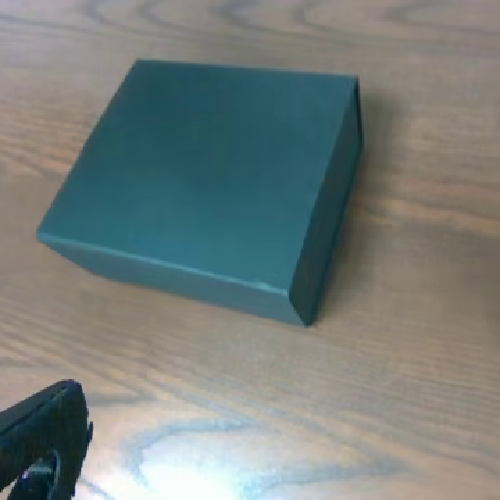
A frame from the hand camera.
From the hand's current position, the teal cardboard cookie box at <196, 213> is to the left.
The remaining forward travel before the fingers are even with the teal cardboard cookie box at <196, 213> is 22 cm.
